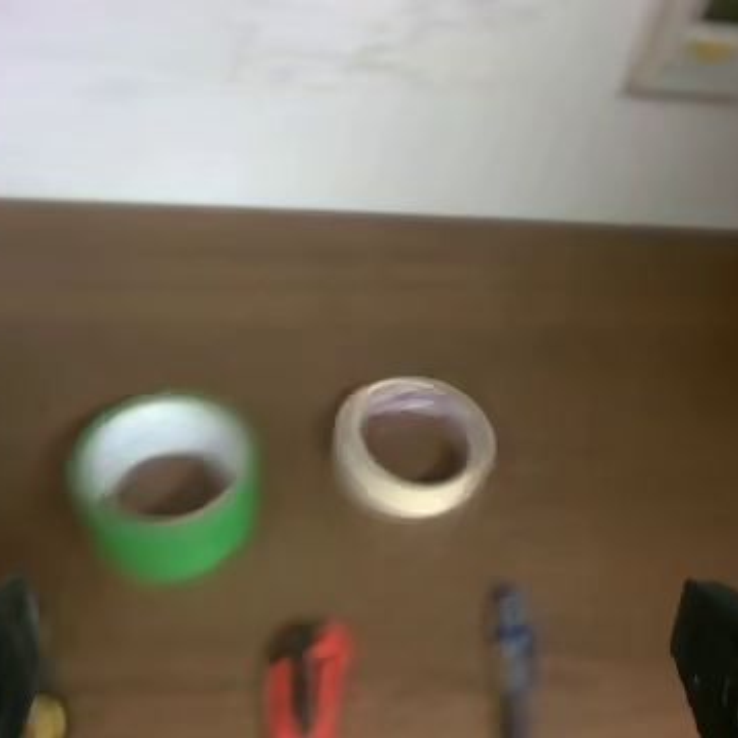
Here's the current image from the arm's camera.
> Measure the width of the green tape roll from the image.
91 mm
